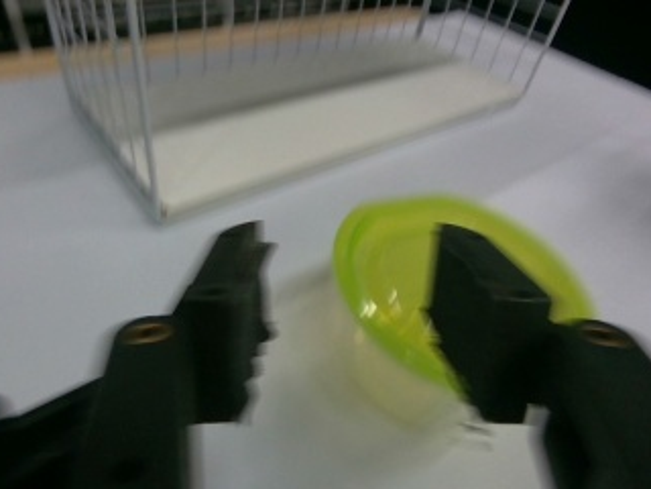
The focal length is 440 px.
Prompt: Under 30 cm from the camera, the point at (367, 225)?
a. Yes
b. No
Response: a

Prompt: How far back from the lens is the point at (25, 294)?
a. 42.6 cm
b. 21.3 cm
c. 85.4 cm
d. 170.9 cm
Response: b

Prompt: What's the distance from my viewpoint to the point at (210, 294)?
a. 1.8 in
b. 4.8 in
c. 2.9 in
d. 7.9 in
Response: c

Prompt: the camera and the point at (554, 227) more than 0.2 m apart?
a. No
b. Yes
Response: b

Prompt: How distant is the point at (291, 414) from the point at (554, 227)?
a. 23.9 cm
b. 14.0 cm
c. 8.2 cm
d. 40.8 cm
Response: a

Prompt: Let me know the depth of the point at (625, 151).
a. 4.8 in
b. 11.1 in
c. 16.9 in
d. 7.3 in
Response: c

